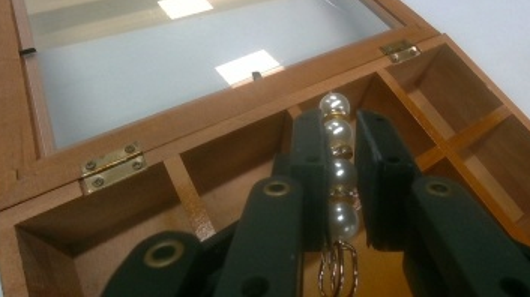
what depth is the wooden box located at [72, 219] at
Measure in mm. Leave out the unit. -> 143
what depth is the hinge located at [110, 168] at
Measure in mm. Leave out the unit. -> 141
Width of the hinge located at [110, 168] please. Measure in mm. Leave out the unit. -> 13
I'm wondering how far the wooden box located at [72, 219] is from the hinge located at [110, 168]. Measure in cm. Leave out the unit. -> 3
